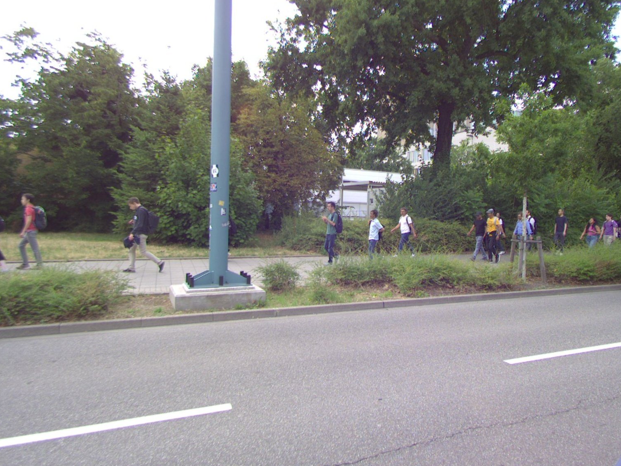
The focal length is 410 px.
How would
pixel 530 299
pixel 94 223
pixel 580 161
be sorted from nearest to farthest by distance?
pixel 530 299 < pixel 94 223 < pixel 580 161

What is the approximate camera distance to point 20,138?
61.3 ft

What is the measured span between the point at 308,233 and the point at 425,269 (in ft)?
23.3

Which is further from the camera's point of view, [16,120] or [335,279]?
[16,120]

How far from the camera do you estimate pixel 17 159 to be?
2102 centimetres

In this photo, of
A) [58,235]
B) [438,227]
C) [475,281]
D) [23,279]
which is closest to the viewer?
[23,279]

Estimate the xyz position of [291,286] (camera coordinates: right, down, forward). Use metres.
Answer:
(-0.38, 1.03, 8.21)

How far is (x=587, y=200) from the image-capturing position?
19.6m

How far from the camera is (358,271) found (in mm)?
8804

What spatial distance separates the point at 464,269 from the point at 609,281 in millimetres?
4145

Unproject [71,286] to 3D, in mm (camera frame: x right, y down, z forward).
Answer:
(-3358, 718, 5942)

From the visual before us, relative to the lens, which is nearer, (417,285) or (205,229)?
(417,285)

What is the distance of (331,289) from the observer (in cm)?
845

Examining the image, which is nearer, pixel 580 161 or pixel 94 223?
pixel 94 223

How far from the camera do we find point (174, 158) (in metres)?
14.3

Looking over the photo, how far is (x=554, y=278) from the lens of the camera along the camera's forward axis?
963 cm

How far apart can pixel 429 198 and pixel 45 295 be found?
14268 millimetres

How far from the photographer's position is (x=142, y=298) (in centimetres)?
756

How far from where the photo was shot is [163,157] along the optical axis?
15341 millimetres

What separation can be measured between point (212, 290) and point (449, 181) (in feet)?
44.8

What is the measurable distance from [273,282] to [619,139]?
22.8 meters

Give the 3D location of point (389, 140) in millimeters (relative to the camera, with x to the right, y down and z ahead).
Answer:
(3609, -4064, 18327)

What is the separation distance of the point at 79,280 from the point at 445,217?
13445mm
